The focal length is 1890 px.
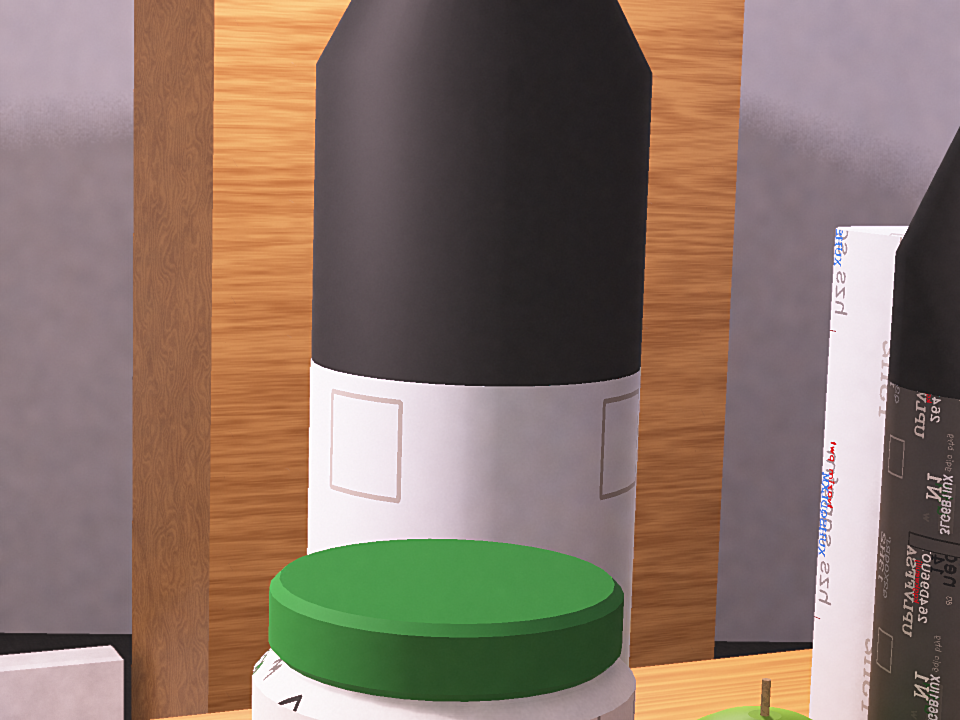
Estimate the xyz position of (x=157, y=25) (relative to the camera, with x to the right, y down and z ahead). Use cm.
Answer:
(-35.7, -37.0, 208.5)

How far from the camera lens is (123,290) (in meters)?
3.34

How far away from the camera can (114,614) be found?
11.209 feet

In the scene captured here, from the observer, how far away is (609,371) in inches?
18.79

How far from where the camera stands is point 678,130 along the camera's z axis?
6.900ft

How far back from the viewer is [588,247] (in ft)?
1.53

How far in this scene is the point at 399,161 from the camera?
459mm

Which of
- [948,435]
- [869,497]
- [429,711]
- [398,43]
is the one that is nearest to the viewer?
[429,711]

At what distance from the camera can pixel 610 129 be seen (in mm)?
466

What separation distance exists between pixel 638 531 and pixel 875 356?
5.106 ft

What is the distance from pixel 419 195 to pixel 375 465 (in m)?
0.07

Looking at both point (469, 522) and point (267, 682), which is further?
point (469, 522)

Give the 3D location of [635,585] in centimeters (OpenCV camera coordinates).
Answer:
(17.8, 25.9, 216.2)

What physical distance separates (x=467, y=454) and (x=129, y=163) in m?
2.93

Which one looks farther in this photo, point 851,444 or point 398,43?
point 851,444

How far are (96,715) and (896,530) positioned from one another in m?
1.83

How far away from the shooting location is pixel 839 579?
63.2 cm
